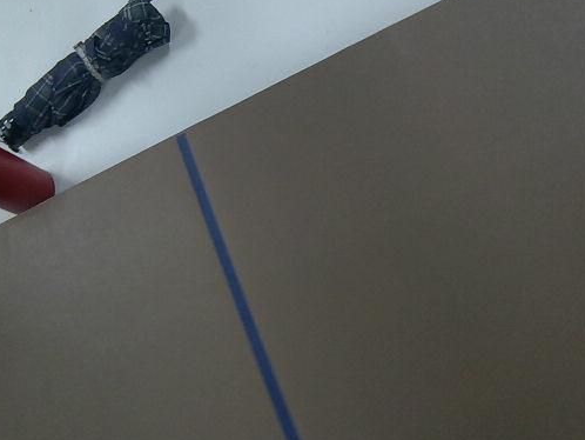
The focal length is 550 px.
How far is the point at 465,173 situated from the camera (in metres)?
0.358

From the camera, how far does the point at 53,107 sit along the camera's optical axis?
1.839 feet

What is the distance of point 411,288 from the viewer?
353 mm

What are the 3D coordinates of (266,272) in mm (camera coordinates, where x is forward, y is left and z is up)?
(389, 19, -37)

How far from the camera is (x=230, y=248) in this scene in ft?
1.323

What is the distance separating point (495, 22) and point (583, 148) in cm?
10.5

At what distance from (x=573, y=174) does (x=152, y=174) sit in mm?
303

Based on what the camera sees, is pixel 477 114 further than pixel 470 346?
Yes

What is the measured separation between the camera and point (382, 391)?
1.128 feet

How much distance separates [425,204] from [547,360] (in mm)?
118

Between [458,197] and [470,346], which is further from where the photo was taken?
[458,197]

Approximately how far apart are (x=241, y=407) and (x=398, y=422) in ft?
0.350

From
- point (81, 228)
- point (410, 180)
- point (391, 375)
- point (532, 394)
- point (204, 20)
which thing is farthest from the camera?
point (204, 20)

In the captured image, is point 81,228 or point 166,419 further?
point 81,228

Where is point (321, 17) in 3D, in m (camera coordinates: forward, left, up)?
(0.508, -0.026, 0.186)

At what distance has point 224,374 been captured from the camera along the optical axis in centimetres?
38.1

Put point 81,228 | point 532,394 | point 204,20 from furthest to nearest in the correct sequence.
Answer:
1. point 204,20
2. point 81,228
3. point 532,394

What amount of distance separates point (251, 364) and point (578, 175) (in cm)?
24.0

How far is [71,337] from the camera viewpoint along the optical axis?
1.415 feet

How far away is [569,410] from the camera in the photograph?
31.1cm

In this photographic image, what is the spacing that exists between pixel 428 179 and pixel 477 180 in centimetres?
3.1

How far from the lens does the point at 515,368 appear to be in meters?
0.323

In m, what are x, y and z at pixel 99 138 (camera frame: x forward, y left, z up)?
(0.562, 0.201, 0.085)
